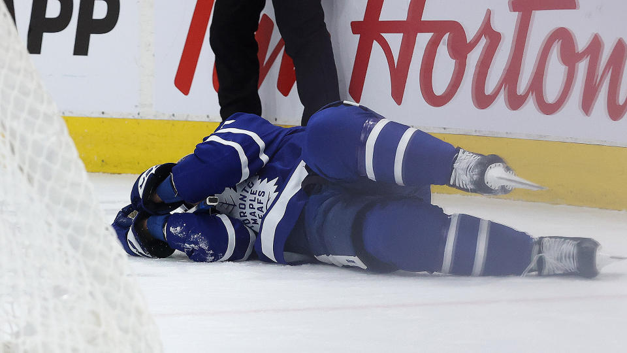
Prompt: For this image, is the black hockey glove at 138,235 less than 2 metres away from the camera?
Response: Nope.

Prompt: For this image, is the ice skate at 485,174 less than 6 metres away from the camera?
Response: Yep.

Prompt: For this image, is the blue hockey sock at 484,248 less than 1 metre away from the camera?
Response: Nope.

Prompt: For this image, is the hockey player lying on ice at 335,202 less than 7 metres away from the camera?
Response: Yep.

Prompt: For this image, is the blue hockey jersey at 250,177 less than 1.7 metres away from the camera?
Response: Nope.

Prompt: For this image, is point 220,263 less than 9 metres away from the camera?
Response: Yep.

